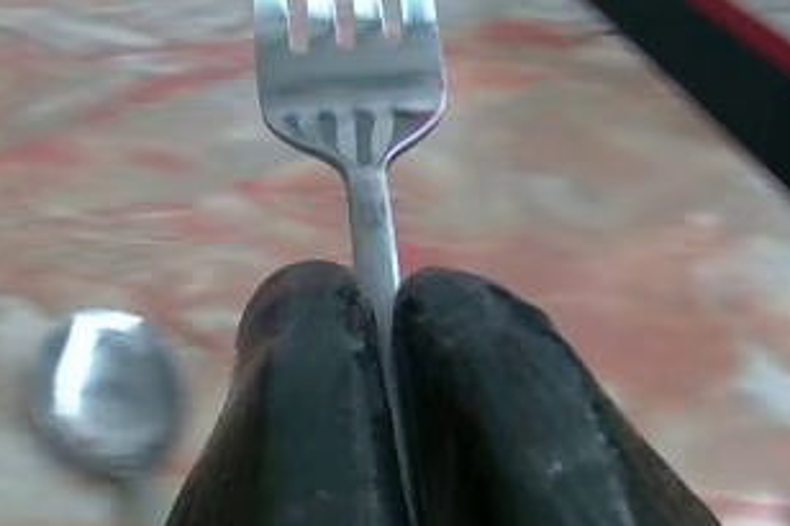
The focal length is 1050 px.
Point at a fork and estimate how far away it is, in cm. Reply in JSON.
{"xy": [357, 96], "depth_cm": 12.9}
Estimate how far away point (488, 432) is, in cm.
6.9
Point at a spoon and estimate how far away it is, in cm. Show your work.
Position in the image: (106, 386)
Opposite edges: (31, 405), (174, 433)
Size in pixels = √((174 - 31)² + (433 - 405)²) = 146 px
Physical size ≈ 3.9 cm
Depth = focal length · physical size / size in pixels = 1050 · 3.9 / 146 = 28.0 cm
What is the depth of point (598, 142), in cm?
45.9
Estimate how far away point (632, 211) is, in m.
0.40
